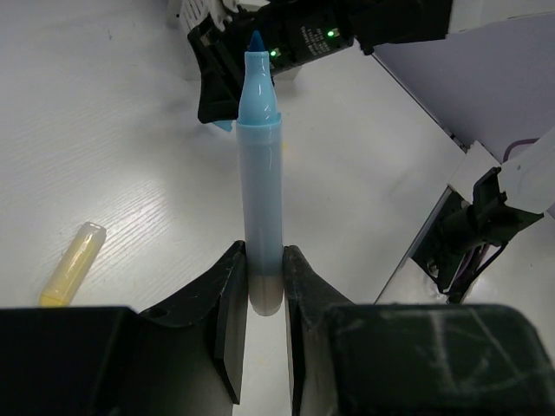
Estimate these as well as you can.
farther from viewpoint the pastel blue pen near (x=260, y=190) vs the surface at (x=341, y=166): The surface at (x=341, y=166)
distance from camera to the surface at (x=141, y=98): 17.0 inches
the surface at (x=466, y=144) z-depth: 29.9 inches
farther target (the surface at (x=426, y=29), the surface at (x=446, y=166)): The surface at (x=446, y=166)
